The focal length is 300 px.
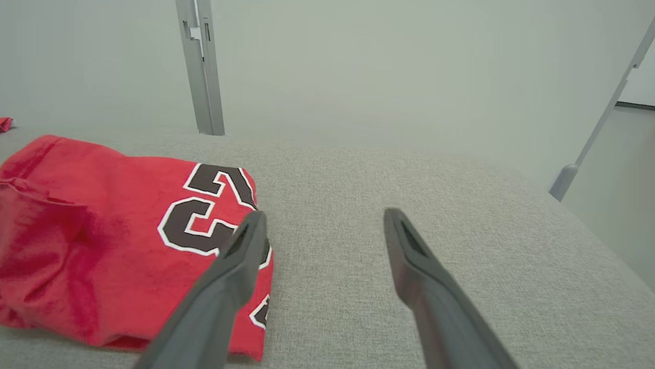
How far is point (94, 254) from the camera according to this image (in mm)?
185

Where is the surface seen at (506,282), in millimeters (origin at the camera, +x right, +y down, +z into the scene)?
(155, 85, 259)

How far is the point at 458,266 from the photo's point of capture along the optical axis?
26.7 centimetres

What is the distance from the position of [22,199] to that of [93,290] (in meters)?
0.07

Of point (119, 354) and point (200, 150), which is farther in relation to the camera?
point (200, 150)

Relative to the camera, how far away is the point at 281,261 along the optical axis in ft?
0.81

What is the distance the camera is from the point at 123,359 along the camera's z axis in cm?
17.4

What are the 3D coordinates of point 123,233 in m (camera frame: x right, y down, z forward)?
(-0.138, 0.033, 0.192)

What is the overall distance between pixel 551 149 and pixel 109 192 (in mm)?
956

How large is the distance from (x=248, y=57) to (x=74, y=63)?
17.53 inches

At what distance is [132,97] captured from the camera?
74.1cm

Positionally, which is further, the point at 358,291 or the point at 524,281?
the point at 524,281

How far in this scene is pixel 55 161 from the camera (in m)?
0.23

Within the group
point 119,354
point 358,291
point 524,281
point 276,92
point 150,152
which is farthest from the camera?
point 276,92

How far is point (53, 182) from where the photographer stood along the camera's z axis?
0.21 metres

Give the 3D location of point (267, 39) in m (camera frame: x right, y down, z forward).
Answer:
(-0.135, -0.326, 0.672)

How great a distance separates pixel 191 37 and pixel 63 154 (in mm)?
543

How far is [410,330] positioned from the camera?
210 mm

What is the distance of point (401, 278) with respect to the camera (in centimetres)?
8.6

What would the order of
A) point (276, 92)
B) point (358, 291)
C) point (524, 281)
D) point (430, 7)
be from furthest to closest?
point (276, 92), point (430, 7), point (524, 281), point (358, 291)

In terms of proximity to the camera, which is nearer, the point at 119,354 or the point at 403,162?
the point at 119,354

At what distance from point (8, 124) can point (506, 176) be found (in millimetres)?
799

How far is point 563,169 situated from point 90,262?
1029 mm
